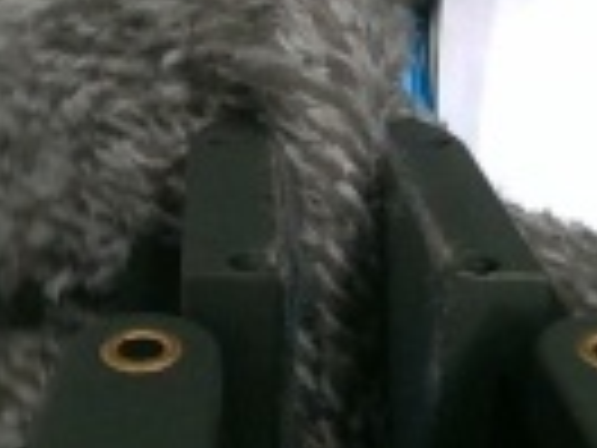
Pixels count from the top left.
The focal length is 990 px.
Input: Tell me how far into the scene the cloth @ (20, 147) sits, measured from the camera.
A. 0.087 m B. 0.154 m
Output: A.
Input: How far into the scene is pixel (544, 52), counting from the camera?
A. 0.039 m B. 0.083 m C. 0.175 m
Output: C.
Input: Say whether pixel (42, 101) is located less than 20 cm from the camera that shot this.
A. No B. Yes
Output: B.
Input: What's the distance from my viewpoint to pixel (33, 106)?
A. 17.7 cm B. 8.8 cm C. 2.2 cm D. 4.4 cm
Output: B.
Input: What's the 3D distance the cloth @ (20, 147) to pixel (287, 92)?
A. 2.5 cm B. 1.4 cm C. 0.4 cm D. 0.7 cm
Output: A.
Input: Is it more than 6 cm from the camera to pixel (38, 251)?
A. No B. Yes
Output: B.
